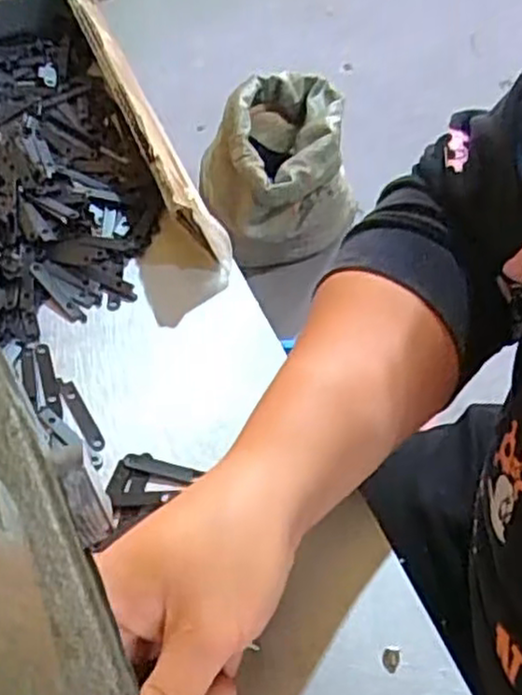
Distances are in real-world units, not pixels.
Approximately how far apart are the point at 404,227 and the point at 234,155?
0.98m

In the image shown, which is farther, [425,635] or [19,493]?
[425,635]

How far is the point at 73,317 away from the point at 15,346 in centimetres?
3.9

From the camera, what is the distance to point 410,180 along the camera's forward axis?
38.9 centimetres

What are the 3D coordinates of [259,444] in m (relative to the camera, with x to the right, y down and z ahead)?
(-0.001, 0.040, 0.300)

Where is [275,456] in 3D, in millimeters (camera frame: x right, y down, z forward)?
(6, 43, 290)

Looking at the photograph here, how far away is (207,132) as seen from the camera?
1.83 meters

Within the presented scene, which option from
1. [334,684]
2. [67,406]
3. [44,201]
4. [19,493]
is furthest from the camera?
[44,201]

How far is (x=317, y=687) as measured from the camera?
32.4cm

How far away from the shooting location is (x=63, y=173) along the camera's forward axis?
0.52m

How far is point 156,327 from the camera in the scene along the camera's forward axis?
44.8 cm

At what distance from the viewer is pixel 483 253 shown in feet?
1.16

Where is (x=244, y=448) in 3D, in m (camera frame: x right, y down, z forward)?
(-0.007, 0.042, 0.302)

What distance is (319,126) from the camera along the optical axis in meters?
1.31

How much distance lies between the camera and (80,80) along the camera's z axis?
1.932 ft

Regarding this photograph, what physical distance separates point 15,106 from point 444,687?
502 millimetres

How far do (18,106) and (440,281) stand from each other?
1.272 feet

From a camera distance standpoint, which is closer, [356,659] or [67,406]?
[356,659]

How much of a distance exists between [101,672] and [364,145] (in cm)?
155.6

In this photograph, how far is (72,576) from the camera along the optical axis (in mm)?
168

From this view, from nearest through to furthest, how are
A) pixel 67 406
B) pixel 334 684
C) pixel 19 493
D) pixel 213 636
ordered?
1. pixel 19 493
2. pixel 213 636
3. pixel 334 684
4. pixel 67 406

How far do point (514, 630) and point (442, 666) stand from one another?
12.9cm

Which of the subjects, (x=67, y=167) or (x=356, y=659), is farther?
(x=67, y=167)
